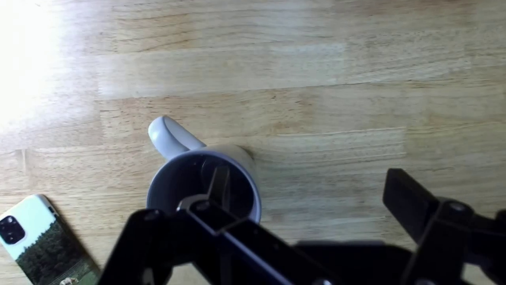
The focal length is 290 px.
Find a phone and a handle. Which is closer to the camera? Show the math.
Phone: pixel (39, 242), depth: about 34.5 cm
Handle: pixel (172, 139), depth: about 23.0 cm
Depths: 23.0 < 34.5
Closer to the camera: handle
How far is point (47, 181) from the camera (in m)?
0.346
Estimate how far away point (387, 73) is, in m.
0.318
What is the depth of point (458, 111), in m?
0.320
